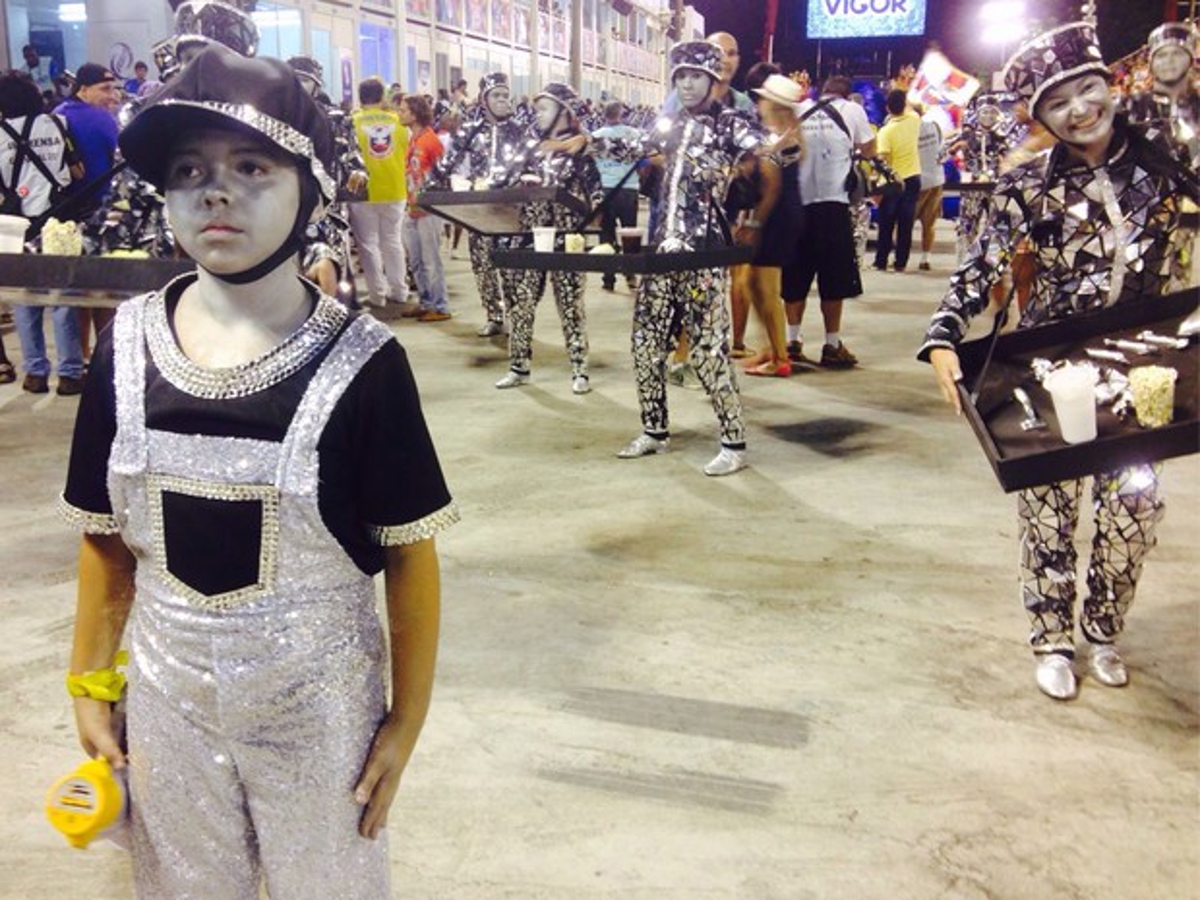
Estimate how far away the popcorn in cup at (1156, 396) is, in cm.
238.5
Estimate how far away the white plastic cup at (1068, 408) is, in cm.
240.0
